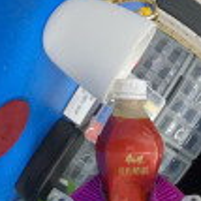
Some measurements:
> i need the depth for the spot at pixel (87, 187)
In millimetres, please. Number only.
109
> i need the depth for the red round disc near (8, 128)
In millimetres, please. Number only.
176
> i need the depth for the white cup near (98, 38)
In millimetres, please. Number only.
110
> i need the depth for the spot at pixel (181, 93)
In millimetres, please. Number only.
436
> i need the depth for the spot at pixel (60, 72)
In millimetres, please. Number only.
231
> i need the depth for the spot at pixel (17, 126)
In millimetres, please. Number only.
196
